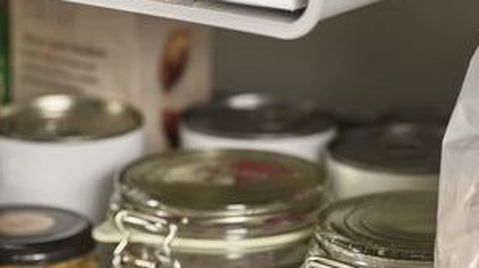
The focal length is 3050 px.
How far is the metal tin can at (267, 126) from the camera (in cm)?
144.1
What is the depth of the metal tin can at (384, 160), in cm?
138.1
